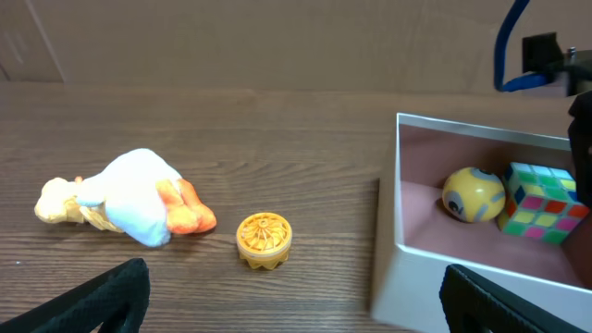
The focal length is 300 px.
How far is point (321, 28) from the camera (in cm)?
53.5
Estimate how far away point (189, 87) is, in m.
0.593
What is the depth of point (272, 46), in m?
0.553
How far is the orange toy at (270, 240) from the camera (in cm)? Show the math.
Actual size ≈ 4.8 cm
Endpoints: (237, 240), (290, 240)
Size in pixels = 290 − 237 = 53 px
Depth = focal length × actual size ÷ size in pixels = 300 × 4.8 ÷ 53 = 27.2 cm
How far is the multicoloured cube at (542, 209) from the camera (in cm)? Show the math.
Actual size ≈ 7.4 cm
Endpoints: (537, 237), (550, 167)
Size in pixels = √((550 − 537)² + (237 − 167)²) = 71 px
Depth = focal length × actual size ÷ size in pixels = 300 × 7.4 ÷ 71 = 31.3 cm
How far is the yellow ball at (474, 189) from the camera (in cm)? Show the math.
Actual size ≈ 5.6 cm
Endpoints: (467, 221), (480, 169)
Size in pixels = √((480 − 467)² + (221 − 169)²) = 54 px
Depth = focal length × actual size ÷ size in pixels = 300 × 5.6 ÷ 54 = 31.1 cm
